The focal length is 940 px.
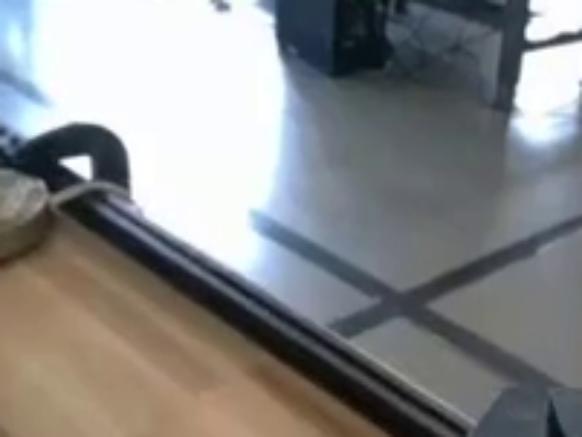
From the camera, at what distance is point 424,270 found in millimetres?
2285

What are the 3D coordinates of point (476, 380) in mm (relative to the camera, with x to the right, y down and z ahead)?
(382, 333, 1895)

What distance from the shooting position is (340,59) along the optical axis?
139.66 inches

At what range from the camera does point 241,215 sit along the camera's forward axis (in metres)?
2.544

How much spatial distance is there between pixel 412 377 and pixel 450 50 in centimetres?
202.8

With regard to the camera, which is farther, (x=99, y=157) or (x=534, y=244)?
(x=534, y=244)

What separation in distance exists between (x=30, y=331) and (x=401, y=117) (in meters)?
2.748

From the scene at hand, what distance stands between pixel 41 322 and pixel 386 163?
2.361 m

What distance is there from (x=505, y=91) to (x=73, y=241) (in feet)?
9.390

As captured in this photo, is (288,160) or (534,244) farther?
(288,160)

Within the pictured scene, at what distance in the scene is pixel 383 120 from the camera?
3173 millimetres

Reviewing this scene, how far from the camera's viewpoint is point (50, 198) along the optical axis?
25.55 inches

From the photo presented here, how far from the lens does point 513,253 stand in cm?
238.4

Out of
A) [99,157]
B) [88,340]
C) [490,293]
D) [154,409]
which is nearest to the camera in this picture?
[154,409]

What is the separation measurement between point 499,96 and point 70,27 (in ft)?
5.661

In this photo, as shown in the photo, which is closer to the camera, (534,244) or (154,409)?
(154,409)

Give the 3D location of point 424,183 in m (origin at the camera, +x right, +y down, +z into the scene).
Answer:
(0.393, -0.101, 2.735)

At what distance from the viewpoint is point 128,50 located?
12.235ft

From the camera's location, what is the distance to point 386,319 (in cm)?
209.8

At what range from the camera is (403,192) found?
2.691 m

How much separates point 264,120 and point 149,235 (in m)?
2.552

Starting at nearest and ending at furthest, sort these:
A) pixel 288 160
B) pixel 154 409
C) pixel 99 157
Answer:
pixel 154 409 → pixel 99 157 → pixel 288 160

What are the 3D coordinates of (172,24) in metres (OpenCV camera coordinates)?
(-0.459, -0.788, 4.065)
